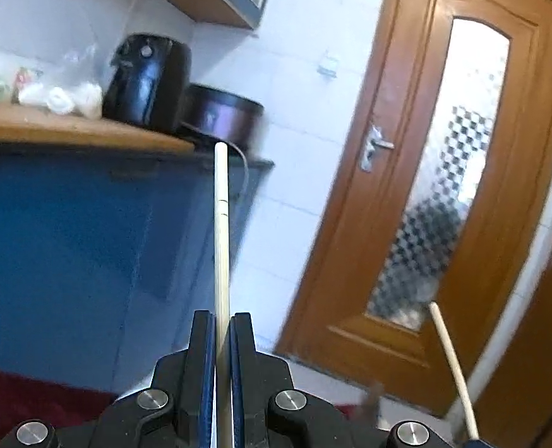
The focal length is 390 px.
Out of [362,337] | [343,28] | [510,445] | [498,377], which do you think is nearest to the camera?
[510,445]

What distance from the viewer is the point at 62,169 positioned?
56.1 cm

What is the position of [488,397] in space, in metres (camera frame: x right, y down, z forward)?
(0.851, 0.667, 1.253)

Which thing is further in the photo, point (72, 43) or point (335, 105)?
point (335, 105)

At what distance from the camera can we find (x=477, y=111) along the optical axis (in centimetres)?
134.8

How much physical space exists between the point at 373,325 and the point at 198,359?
5.156 feet

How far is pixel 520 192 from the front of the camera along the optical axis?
1329 mm

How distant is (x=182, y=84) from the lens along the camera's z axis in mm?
1094

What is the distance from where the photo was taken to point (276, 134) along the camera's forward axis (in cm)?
156.9

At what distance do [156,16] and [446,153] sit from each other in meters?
1.245

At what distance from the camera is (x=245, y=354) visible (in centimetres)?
9.8

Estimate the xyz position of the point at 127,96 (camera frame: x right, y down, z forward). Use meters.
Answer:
(-0.405, -0.357, 0.983)

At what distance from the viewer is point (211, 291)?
1.507 m

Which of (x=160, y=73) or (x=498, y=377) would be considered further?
(x=498, y=377)

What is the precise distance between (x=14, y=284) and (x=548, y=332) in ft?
4.790

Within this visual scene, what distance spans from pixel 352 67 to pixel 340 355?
119.2 centimetres

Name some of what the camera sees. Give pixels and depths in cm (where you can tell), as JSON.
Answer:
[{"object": "pale wooden chopstick", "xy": [221, 231]}, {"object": "wooden door", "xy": [442, 180], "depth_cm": 142.4}]

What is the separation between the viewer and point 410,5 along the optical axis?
135.1cm
